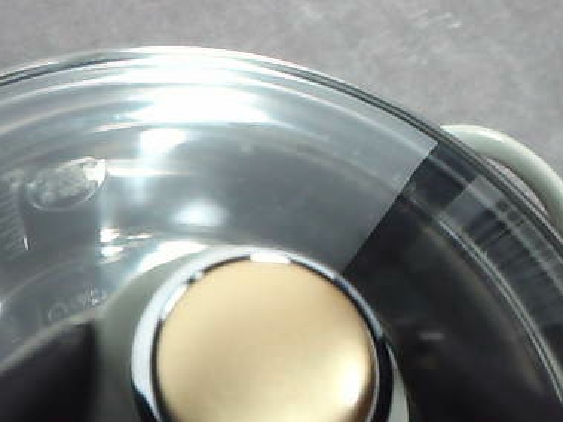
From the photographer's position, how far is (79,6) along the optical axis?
0.402m

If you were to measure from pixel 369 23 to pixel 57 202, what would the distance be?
296mm

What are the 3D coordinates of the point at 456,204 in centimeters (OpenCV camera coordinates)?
(5.6, -0.2, 22.0)

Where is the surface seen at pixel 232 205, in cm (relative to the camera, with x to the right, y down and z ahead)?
(-1.6, -0.2, 22.4)

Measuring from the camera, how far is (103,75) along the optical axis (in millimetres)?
210

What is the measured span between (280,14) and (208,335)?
1.142 feet

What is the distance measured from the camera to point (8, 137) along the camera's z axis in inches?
7.73

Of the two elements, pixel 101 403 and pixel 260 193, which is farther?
pixel 260 193

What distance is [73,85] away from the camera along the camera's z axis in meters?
0.207

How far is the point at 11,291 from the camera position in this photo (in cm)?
20.5

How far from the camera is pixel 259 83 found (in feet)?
0.722

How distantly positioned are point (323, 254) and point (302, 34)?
0.235 metres

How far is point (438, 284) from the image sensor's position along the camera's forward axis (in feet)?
0.729

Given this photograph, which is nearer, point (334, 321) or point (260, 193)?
point (334, 321)

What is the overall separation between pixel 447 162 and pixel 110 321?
131 millimetres

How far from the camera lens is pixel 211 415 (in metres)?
0.111

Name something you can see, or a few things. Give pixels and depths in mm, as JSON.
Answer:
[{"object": "lid", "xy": [61, 219], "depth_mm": 208}]

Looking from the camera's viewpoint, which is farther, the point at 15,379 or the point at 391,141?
the point at 391,141
